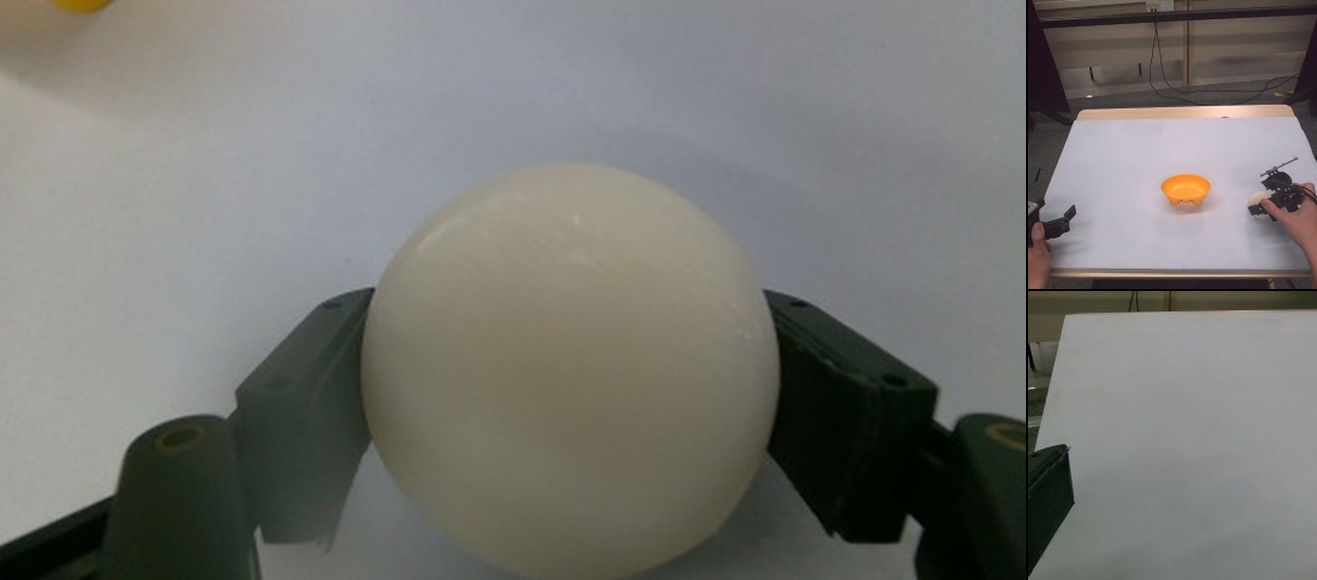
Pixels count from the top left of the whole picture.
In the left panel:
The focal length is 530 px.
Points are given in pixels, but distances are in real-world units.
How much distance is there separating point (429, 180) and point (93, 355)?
0.317 feet

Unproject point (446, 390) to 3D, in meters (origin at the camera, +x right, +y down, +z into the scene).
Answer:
(-0.010, 0.015, 0.077)

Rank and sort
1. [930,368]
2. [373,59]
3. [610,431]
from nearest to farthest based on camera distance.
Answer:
[610,431], [930,368], [373,59]

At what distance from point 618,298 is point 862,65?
0.090 meters

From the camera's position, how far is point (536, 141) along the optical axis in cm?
12.2

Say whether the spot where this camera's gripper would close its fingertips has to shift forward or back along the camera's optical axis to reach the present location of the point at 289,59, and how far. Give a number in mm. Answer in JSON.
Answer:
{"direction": "forward", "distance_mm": 20}

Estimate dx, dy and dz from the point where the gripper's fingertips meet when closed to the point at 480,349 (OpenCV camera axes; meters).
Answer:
(-0.013, 0.002, -0.037)

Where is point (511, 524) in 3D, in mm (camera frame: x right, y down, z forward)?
(0, 35, 78)

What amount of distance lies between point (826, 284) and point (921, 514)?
0.055m

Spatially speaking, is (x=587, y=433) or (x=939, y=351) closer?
(x=587, y=433)

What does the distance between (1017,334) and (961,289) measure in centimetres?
1.3

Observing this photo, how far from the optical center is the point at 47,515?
0.425 feet

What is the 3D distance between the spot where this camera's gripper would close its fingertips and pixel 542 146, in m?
0.041

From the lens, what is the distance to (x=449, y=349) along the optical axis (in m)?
0.076

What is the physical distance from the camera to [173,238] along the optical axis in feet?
0.434

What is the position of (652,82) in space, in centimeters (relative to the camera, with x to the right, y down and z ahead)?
(3.2, -4.7, 12.0)

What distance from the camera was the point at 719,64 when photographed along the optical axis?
0.118m

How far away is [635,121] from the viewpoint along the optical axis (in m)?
0.119

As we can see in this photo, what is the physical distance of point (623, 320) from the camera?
0.073 meters

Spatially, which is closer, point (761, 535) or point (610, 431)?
point (610, 431)

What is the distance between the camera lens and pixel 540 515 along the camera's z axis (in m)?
0.076

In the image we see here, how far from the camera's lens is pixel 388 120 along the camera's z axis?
0.419 ft

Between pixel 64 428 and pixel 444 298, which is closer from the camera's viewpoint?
pixel 444 298

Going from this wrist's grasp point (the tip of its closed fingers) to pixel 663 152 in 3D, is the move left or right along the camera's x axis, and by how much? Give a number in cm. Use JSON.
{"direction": "right", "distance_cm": 2.5}

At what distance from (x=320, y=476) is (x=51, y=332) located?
0.114 metres

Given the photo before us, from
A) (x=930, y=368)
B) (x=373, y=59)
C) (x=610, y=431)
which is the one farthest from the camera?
(x=373, y=59)

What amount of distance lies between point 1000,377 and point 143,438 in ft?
0.488
